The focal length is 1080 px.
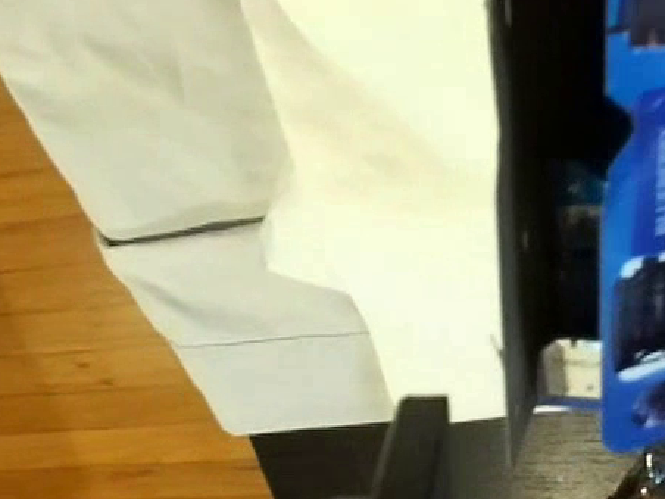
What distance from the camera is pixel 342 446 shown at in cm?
43.9

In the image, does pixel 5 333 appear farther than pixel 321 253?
Yes

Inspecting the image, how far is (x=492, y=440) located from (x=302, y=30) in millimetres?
178

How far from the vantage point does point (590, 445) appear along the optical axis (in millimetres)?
406

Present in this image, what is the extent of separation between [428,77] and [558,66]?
0.478 feet

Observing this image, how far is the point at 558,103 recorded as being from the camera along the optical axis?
19.1 centimetres

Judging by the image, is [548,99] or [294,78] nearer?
[548,99]

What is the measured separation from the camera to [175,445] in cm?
154.8

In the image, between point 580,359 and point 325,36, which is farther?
point 325,36

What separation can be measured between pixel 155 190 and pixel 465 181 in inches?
4.52

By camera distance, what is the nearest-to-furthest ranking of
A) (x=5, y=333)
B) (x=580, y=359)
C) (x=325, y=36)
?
1. (x=580, y=359)
2. (x=325, y=36)
3. (x=5, y=333)

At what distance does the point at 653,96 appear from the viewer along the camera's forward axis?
0.185 meters

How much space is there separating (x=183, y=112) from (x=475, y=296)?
0.377 feet

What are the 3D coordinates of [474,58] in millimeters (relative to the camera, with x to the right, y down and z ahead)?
(42, -57, 323)

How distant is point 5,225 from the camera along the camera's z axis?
1.450 meters

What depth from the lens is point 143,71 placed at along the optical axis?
375mm

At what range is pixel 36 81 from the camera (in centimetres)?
39.1

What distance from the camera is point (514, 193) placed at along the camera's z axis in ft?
0.635

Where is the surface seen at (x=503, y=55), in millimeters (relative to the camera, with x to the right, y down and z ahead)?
(29, -33, 183)

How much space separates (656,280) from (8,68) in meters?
0.263

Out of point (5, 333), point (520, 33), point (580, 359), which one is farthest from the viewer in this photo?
point (5, 333)

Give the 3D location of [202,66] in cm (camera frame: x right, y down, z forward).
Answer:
(-4.0, -5.9, 36.7)

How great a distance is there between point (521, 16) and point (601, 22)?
14 mm
